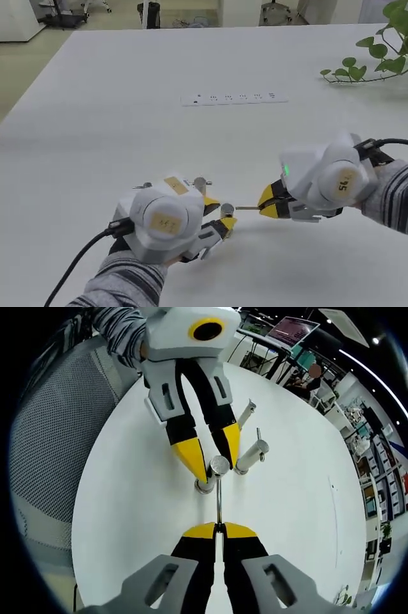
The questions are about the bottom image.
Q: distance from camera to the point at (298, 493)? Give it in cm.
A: 22.5 cm
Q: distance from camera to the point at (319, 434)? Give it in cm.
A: 40.7 cm
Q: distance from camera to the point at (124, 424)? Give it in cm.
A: 18.2 cm
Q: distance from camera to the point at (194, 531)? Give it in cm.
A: 9.1 cm
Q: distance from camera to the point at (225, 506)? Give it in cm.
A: 17.4 cm
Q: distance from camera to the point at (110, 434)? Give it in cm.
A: 16.7 cm
